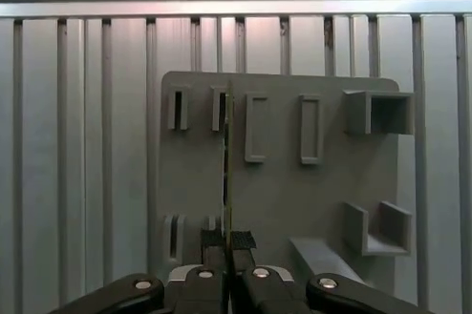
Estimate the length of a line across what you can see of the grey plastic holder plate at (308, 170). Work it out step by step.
Real size: about 20.6 cm
Edge pixels: (158, 175), (396, 183)
Size in pixels = sqrt((396 - 158)^2 + (183 - 175)^2) = 238 px
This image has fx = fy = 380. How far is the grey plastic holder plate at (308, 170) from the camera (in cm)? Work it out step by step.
Depth = focal length * real size / size in pixels = 380 * 20.6 / 238 = 32.9 cm
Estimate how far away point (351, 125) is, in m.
0.32
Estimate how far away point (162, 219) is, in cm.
32.5
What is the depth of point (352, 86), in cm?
33.0
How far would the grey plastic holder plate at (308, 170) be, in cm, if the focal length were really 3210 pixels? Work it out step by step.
Depth = focal length * real size / size in pixels = 3210 * 20.6 / 238 = 277.8 cm
